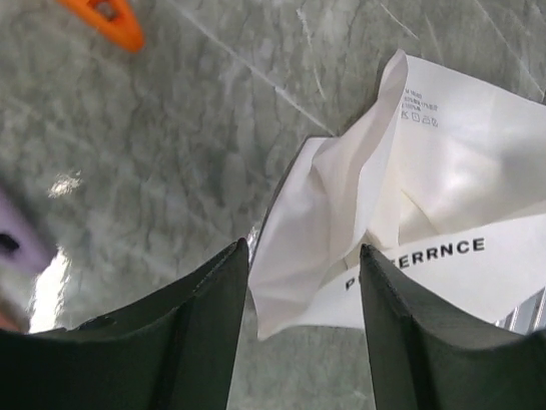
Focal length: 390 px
<question>A crop window starts centred on the image; to bring it closer to the purple clip seen at (23, 250), should it slide right or left?</question>
<answer>left</answer>
<question>To come at the purple clip seen at (23, 250) from its side facing away from the gripper, should you approach it from its left or right, in the camera's view?</question>
<answer>left</answer>
